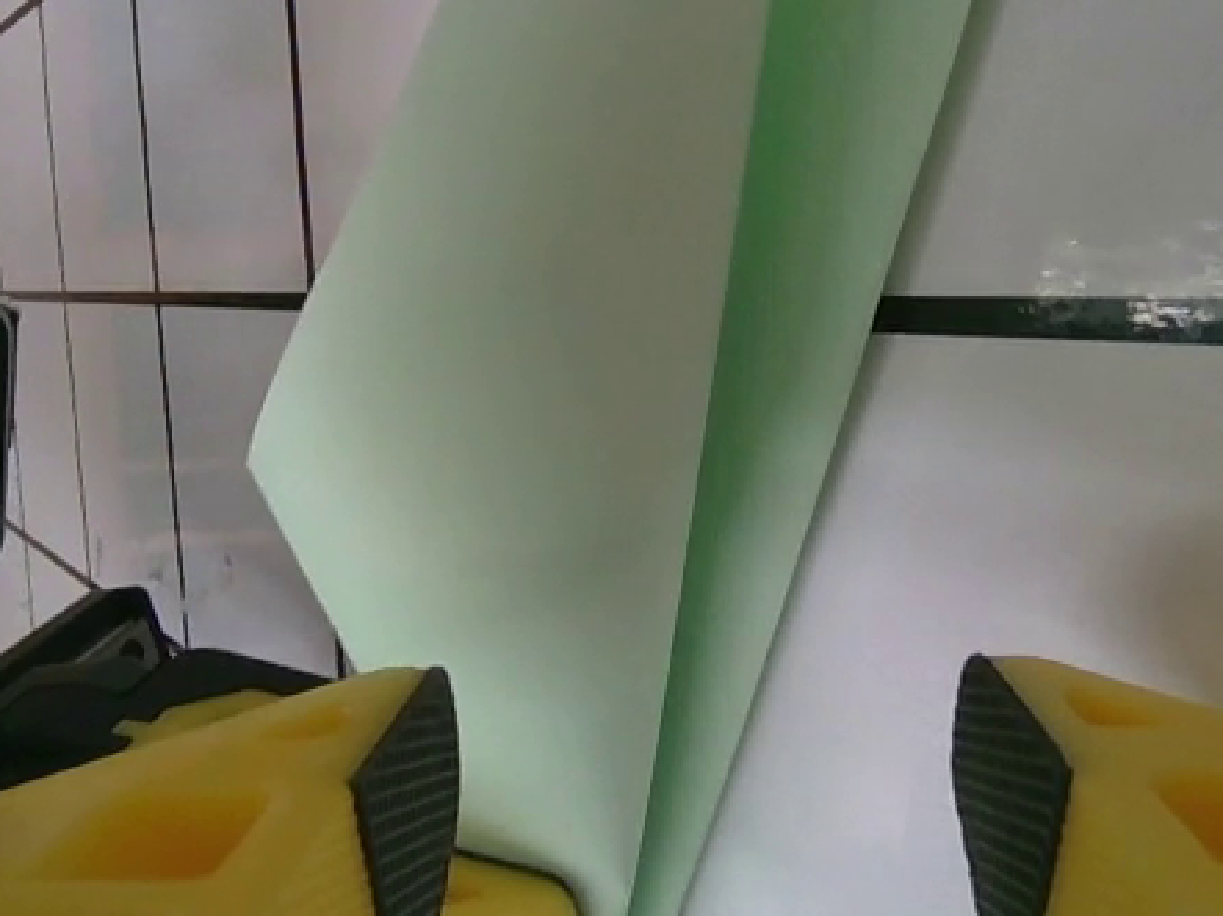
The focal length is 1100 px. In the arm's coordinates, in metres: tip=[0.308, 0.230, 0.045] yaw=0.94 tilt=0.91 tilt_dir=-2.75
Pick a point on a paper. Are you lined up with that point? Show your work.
Paper: pixel (546, 565)
Spot straight below the gripper: (941, 628)
Offset right in the image ≈ -0.037 m
Offset up in the image ≈ 0.004 m
Image right, in the arm's axes = (cos(yaw), sin(yaw)) = (cos(0.94), sin(0.94)) = (0.590, 0.808)
Image up, in the arm's axes = (-sin(yaw), cos(yaw)) = (-0.808, 0.590)
Move = offset right × image right + offset up × image up = -0.037 × (0.590, 0.808) + 0.004 × (-0.808, 0.590) = (-0.025, -0.028) m
Target = tip + move = (0.308, 0.230) + (-0.025, -0.028) = (0.283, 0.202) m
Length of the move = √((-0.025)² + (-0.028)²) = 0.038 m
Lined up (within 0.02 m)? 0.038 ≥ 0.02, so no
